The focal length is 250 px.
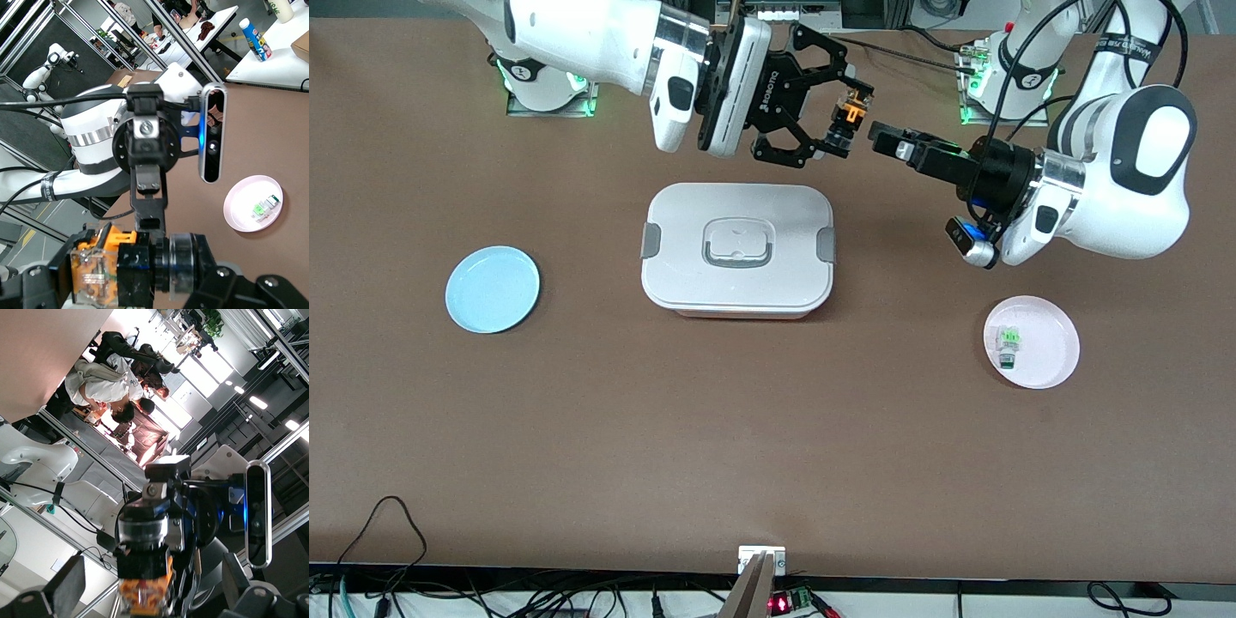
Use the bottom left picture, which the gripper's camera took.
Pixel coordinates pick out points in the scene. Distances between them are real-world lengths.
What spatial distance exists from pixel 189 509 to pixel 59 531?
1870 millimetres

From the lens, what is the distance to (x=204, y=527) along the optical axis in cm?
20.8

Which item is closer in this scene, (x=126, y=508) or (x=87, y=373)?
(x=126, y=508)

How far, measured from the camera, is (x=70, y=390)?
94.48 inches

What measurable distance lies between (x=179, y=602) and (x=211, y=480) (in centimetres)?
11.2

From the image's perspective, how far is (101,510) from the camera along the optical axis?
75.6 centimetres

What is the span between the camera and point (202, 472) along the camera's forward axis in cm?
26.2

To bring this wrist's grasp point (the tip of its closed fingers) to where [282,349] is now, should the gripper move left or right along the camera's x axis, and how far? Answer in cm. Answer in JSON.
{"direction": "right", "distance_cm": 61.8}

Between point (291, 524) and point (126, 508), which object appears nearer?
point (126, 508)

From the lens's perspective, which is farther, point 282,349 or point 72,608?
point 282,349

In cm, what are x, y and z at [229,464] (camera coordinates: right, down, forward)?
(7.9, 0.1, 25.4)

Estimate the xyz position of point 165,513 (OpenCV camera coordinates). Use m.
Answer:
(0.006, 0.027, 0.137)

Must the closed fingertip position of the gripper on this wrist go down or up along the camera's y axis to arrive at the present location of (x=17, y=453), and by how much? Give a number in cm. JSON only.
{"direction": "up", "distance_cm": 9.6}

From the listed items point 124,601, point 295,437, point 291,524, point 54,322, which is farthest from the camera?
point 295,437

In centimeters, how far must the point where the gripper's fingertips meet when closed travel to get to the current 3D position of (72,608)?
5.5

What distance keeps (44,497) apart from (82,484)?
4.51 inches

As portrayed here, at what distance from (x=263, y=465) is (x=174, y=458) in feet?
0.243

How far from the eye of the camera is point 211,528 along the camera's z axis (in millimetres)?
206

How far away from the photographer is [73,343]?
121.5 cm

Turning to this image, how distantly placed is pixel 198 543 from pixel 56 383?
1433 millimetres

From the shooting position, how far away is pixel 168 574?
0.127 meters

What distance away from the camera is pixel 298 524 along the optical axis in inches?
34.69

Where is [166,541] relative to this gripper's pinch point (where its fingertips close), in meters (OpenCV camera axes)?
(0.008, -0.010, 0.007)

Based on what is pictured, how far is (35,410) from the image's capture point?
1449mm

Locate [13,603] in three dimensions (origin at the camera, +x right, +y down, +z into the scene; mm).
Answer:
(-58, 58, 106)

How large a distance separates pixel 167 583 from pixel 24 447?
83.2 centimetres

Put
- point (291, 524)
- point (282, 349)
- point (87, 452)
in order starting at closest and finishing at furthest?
point (291, 524), point (282, 349), point (87, 452)
